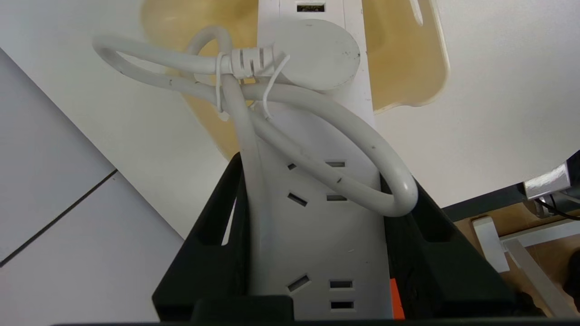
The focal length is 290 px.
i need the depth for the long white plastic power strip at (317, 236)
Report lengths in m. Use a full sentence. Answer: Relative to the camera, the long white plastic power strip at (317, 236) sits at a depth of 0.110 m.
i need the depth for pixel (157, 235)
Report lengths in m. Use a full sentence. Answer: Relative to the camera, pixel (157, 235) sits at a depth of 0.362 m.
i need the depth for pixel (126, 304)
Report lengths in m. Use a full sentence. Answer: Relative to the camera, pixel (126, 304) sits at a depth of 0.294 m.
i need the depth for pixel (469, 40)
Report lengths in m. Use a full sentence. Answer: Relative to the camera, pixel (469, 40) sits at a depth of 0.230 m.
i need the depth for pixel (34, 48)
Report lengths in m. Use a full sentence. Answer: Relative to the camera, pixel (34, 48) sits at a depth of 0.287 m.
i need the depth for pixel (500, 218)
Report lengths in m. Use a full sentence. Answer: Relative to the camera, pixel (500, 218) sits at a depth of 1.183 m.
